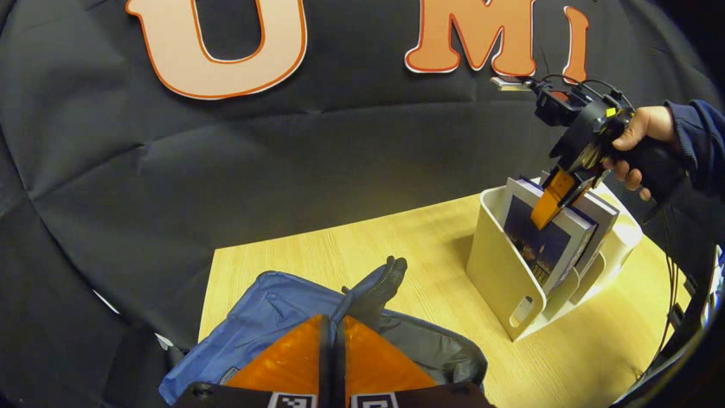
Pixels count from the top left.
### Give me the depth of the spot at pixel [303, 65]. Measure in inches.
16

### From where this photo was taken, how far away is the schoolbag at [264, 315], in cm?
37

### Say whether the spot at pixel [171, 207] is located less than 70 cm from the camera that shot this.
Yes

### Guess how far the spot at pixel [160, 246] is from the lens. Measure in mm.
522

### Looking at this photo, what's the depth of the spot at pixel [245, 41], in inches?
14

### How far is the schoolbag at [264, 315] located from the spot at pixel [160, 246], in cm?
37

